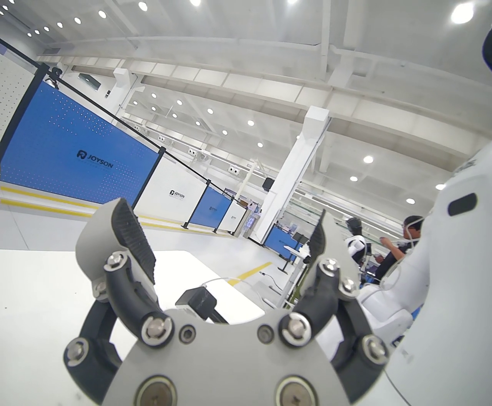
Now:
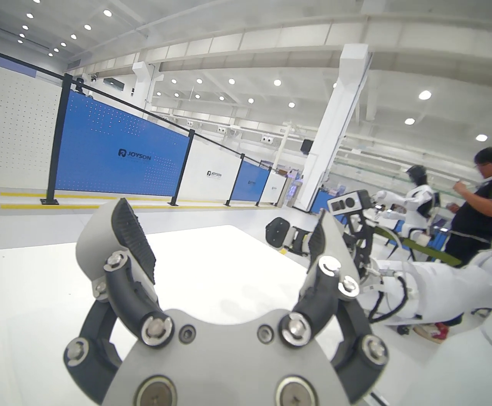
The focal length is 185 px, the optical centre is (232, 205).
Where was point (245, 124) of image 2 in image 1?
[216, 152]
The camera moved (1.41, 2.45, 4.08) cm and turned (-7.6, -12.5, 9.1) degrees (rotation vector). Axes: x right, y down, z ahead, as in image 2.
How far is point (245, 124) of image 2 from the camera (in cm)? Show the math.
In image 1: (216, 152)
Lens distortion: small
Without the rotation = (216, 152) rotated by (7.6, 12.5, -9.1) degrees = (246, 124)
Disparity in x = 246 - 245 = 1 px, too small to triangulate
Depth ≈ 793.4 cm
